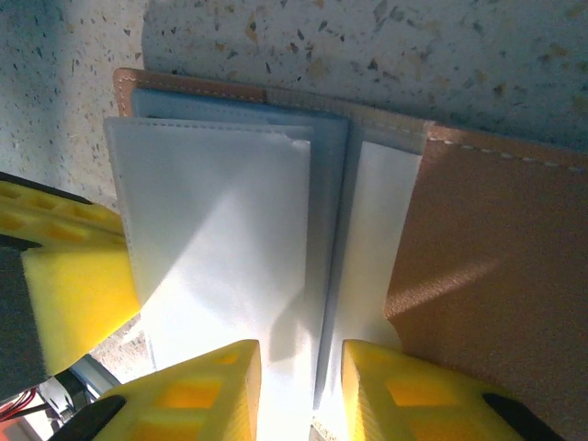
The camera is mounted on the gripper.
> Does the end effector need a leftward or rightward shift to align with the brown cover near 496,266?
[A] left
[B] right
B
